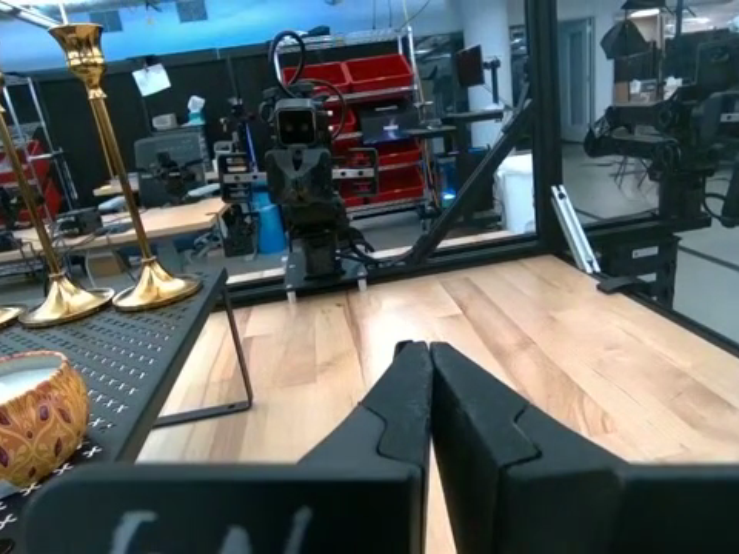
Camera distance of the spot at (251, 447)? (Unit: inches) 16.5 in
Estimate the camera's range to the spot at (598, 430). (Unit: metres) 0.374 m
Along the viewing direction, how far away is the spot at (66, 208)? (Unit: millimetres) 4530 mm
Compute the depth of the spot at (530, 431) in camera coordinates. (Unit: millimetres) 65 mm
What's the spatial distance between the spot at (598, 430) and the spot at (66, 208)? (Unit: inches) 201.1 in
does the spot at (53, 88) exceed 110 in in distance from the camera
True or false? True
